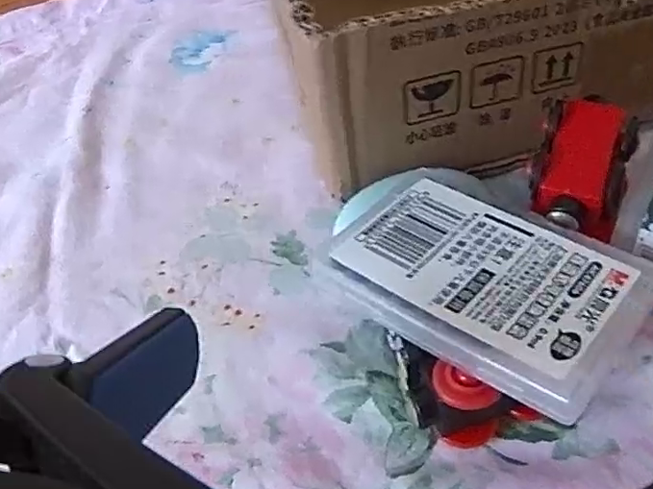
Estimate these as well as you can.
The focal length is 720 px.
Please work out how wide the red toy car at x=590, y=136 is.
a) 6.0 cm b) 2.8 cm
b
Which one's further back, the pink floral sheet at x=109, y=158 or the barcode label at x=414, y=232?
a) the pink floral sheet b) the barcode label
a
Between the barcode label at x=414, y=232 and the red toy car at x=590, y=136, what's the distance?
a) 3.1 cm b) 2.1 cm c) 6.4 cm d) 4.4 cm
c
